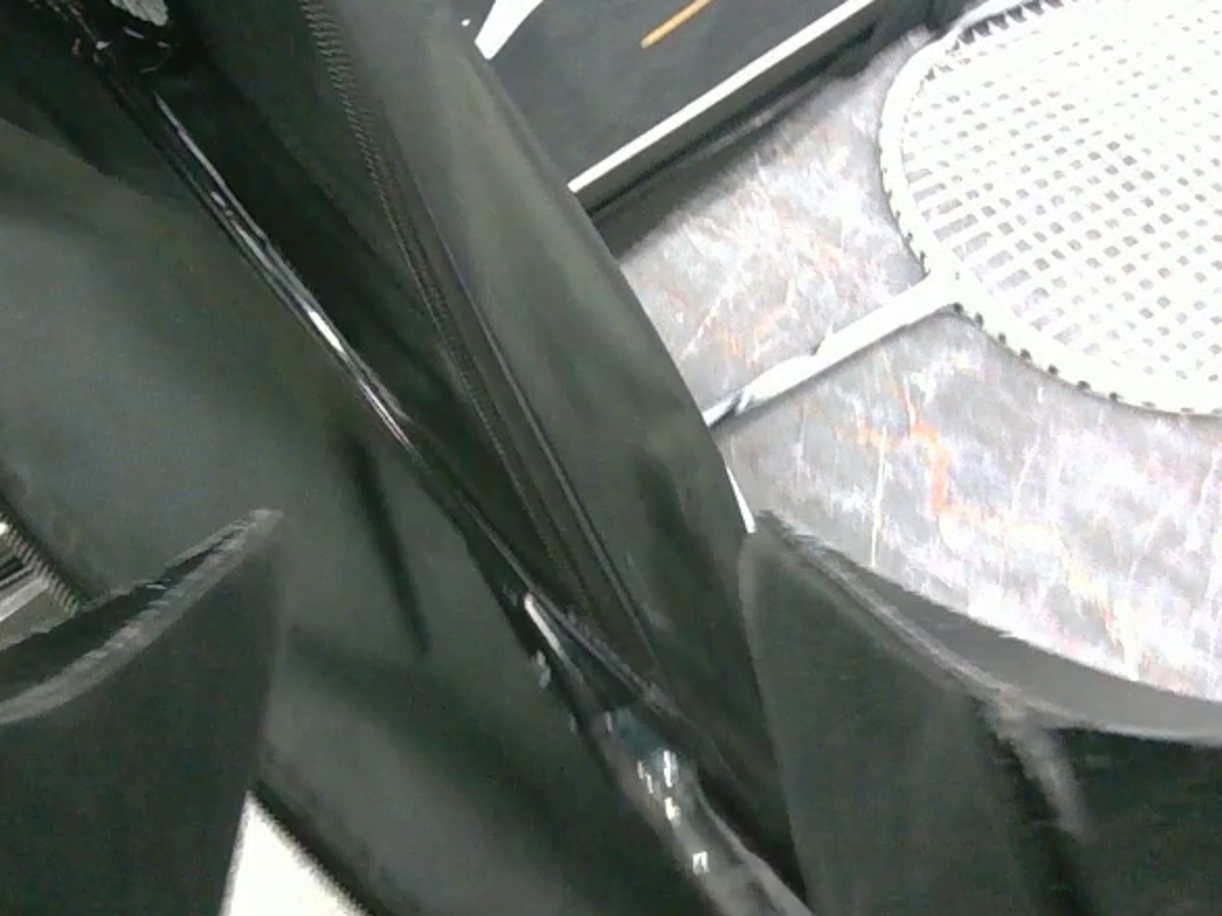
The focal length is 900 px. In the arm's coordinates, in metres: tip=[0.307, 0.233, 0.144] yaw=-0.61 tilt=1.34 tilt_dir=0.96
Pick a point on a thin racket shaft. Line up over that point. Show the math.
Thin racket shaft: at (925, 298)
Spot straight below the gripper: (521, 677)
Error right in the image ≈ 0.144 m
Error up in the image ≈ 0.130 m
Image right, in the arm's axes = (cos(yaw), sin(yaw)) = (cos(-0.61), sin(-0.61)) = (0.820, -0.573)
Image up, in the arm's axes = (-sin(yaw), cos(yaw)) = (0.573, 0.820)
Move = error right × image right + error up × image up = 0.144 × (0.820, -0.573) + 0.130 × (0.573, 0.820) = (0.193, 0.024) m
New position = tip + move = (0.307, 0.233) + (0.193, 0.024) = (0.500, 0.257) m
Distance to move = √(0.193² + 0.024²) = 0.194 m
Lined up to begin with (within 0.02 m)? 0.194 ≥ 0.02, so no
